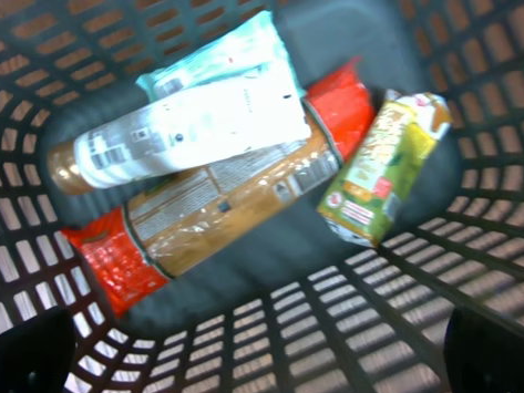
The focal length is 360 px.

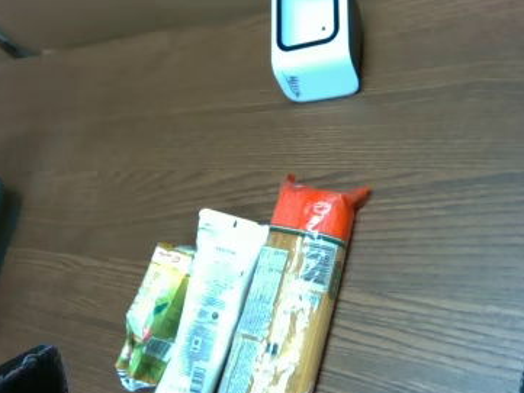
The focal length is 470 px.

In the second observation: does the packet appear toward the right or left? left
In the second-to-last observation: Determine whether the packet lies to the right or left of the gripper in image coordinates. right
